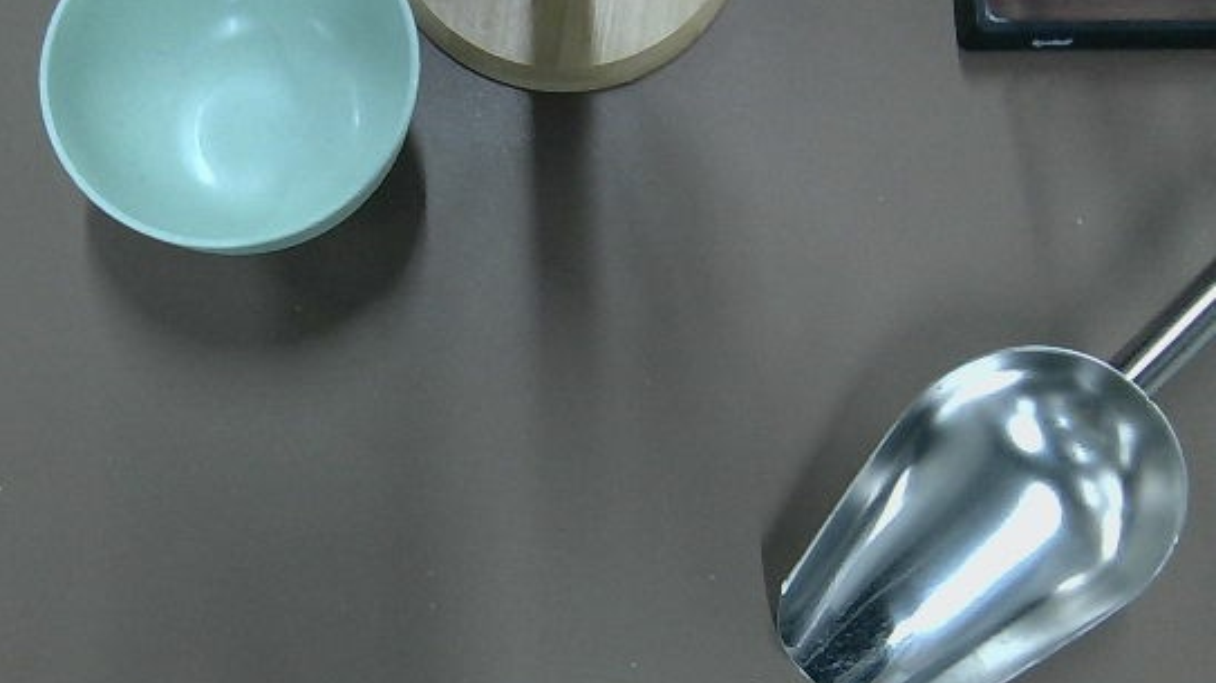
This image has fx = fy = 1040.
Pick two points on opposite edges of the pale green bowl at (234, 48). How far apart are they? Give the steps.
Real size ≈ 13.3 cm
Opposite edges: (41, 73), (417, 73)
Size in pixels = 417 - 41 = 376 px
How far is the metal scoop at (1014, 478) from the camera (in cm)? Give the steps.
Real size ≈ 9.8 cm
Opposite edges: (947, 374), (1104, 617)
Size in pixels = √((1104 - 947)² + (617 - 374)²) = 289 px
Distance = focal length · real size / size in pixels = 1040 · 9.8 / 289 = 35.3 cm
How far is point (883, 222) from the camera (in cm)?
41.2
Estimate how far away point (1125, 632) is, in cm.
38.3
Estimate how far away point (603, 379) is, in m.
0.40
